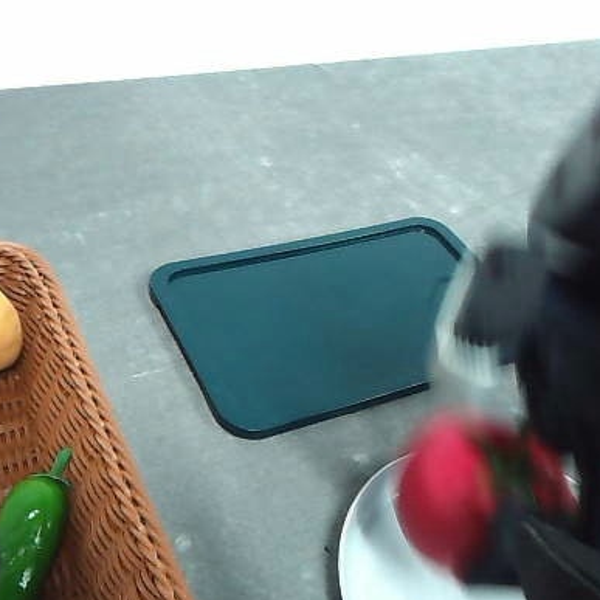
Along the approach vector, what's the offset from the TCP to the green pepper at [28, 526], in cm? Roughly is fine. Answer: 18 centimetres
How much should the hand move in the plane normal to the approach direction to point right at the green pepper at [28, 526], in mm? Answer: 109 millimetres to the left and 112 millimetres down
